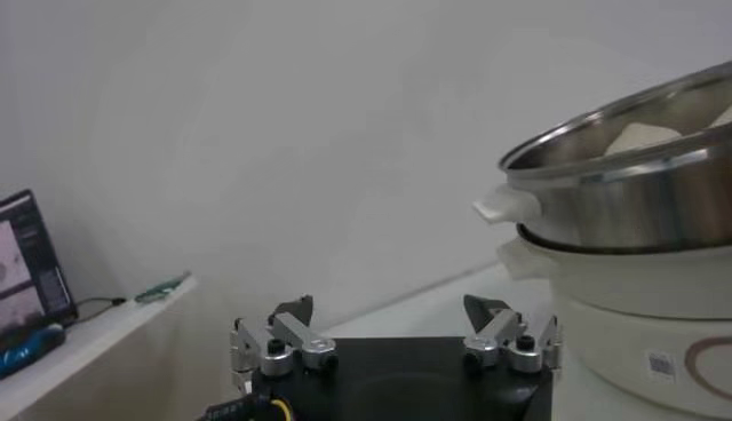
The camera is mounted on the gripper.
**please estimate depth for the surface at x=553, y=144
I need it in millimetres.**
453 millimetres

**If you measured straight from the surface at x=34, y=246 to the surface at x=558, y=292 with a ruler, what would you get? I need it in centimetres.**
84.1 centimetres

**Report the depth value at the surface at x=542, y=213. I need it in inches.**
12.5 inches

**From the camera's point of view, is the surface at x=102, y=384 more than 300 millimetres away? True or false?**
true

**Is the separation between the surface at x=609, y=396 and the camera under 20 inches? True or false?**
true

